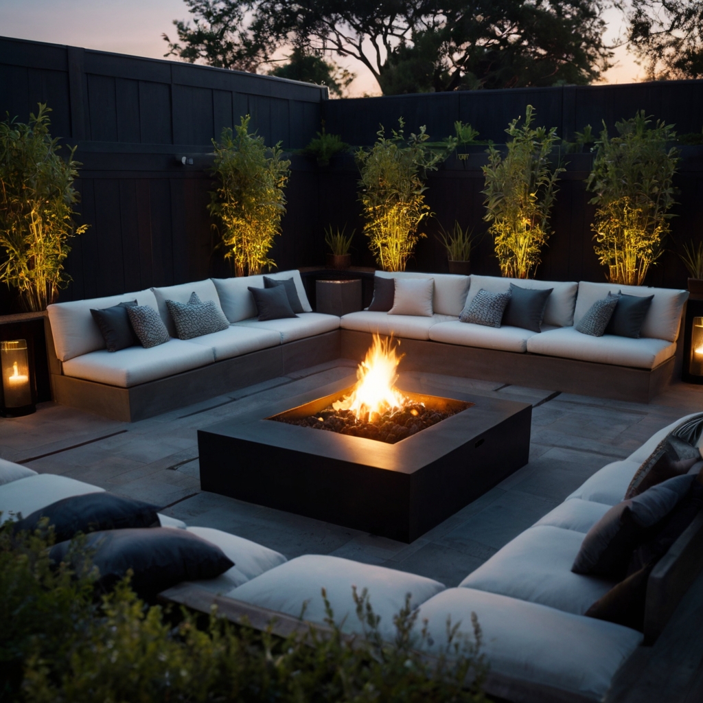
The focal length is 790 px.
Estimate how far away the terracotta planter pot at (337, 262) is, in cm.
953.9
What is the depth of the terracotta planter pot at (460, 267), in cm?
872.7
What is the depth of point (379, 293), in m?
8.094
